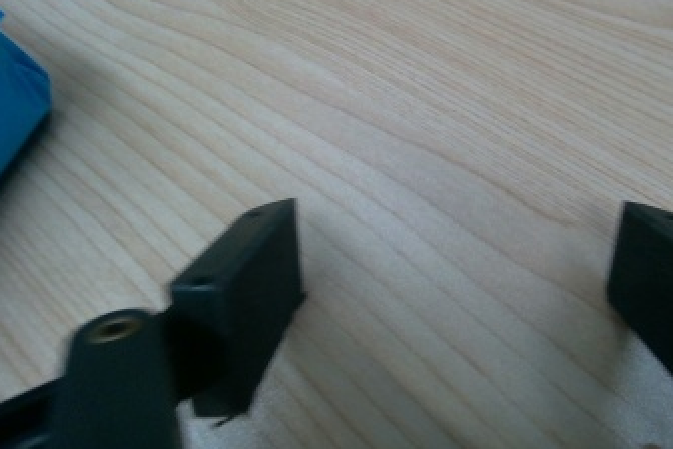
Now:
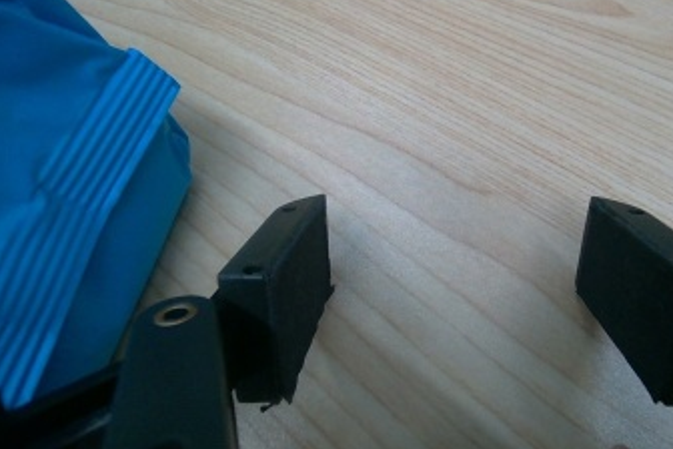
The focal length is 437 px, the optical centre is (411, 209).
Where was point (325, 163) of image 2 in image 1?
[394, 186]
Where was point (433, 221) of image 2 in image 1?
[512, 254]
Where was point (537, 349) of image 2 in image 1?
[632, 402]
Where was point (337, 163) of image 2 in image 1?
[407, 186]
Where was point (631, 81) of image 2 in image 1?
out of view
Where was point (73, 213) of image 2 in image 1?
moved
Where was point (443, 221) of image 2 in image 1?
[523, 254]
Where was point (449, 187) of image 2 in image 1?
[527, 217]
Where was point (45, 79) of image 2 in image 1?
moved
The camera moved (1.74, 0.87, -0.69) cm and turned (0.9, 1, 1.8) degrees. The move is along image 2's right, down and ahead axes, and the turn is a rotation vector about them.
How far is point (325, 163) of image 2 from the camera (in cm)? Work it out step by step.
Same point in image 1: (394, 186)
Lens distortion: small
Without the rotation = (394, 186) rotated by (-0.9, -1, -1.8) degrees = (386, 194)
Shift in x = 386 - 325 = 61 px
Pixels from centre = 386 - 411 = -25 px
Depth = (focal length * move right - pixels from centre * move ahead) / shift = (437 * 1.74 - (-25) * (-0.69)) / 61 = (760.38 - 17.25) / 61 = 743.13 / 61 = 12.2 cm
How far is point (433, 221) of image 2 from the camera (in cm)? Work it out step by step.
Same point in image 1: (512, 254)
Lens distortion: small
Without the rotation = (512, 254) rotated by (-0.9, -1, -1.8) degrees = (506, 258)
Shift in x = 506 - 433 = 73 px
Pixels from centre = 506 - 411 = 95 px
Depth = (focal length * move right - pixels from centre * move ahead) / shift = (437 * 1.74 - 95 * (-0.69)) / 73 = (760.38 - (-65.55)) / 73 = 825.93 / 73 = 11.3 cm
